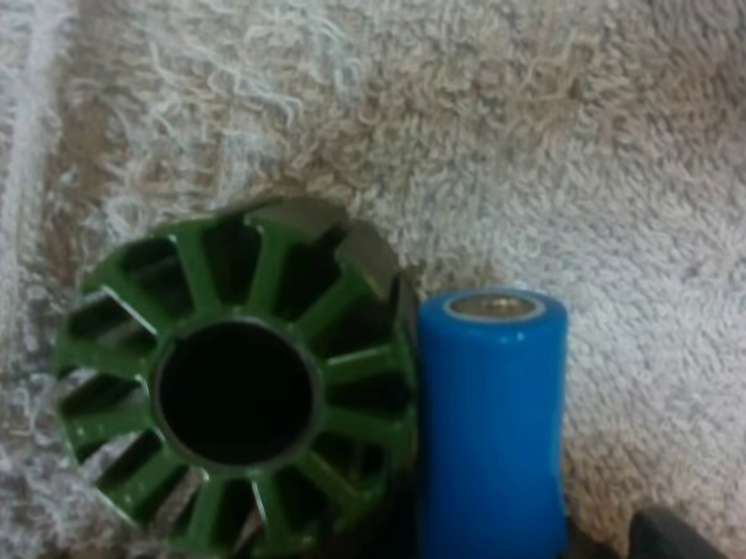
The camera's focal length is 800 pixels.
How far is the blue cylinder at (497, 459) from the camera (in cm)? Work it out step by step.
True size ~ 1.7 cm
Opposite edges: (422, 459), (558, 459)
Apparent size = 558 - 422 = 136 px
Distance from the camera = focal length * true size / apparent size = 800 * 1.7 / 136 = 10.0 cm
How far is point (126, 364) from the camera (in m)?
0.09
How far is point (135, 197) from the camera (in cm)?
12.2
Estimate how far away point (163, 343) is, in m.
0.09
